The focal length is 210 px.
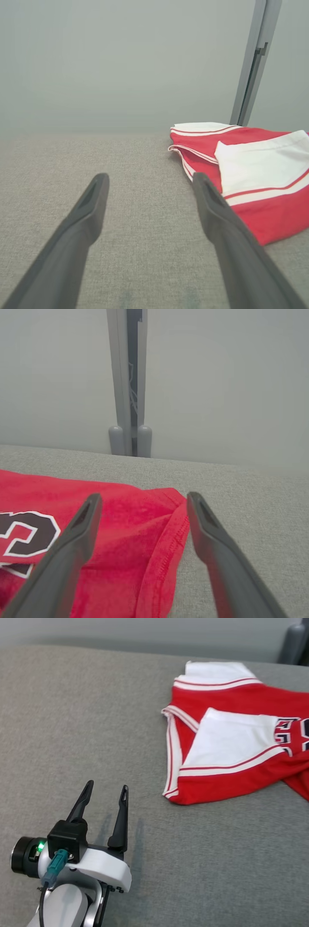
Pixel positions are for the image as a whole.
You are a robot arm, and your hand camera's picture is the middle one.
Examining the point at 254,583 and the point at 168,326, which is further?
the point at 168,326

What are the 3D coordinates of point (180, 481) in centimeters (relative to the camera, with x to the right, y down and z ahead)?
(3.7, 2.7, 30.9)

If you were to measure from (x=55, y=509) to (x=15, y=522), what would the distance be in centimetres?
4.1

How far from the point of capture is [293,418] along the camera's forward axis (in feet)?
1.73

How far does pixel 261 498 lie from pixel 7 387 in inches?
22.28

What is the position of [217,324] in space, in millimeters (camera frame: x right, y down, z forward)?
(117, -257, 397)

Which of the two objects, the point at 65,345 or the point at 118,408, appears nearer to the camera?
the point at 65,345

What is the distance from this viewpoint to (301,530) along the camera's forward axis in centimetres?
26.7

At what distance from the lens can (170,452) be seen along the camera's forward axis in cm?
60.5

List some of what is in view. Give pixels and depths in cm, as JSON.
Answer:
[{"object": "jersey", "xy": [17, 489], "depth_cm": 24.4}]

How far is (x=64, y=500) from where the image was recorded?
0.24 metres

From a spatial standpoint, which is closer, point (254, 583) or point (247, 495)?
point (254, 583)

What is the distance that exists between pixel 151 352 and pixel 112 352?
3.13 inches

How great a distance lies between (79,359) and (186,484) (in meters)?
0.35

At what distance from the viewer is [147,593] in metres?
0.18

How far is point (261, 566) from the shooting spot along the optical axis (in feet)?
0.73

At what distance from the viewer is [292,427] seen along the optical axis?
541mm

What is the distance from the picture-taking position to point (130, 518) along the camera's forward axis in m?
0.24
